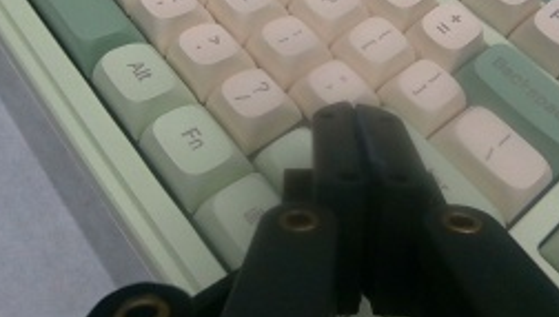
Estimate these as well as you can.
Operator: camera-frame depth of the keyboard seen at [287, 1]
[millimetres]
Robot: 137 millimeters.
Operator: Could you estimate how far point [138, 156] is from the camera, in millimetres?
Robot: 115 millimeters.
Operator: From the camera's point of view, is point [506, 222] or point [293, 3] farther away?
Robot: Point [293, 3].
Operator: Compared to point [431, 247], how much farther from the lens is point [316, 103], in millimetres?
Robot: 51 millimeters.
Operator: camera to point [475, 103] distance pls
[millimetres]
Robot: 121 millimeters.
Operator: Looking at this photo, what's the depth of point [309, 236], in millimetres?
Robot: 69 millimeters.
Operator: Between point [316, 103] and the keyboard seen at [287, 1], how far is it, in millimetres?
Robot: 38 millimeters.
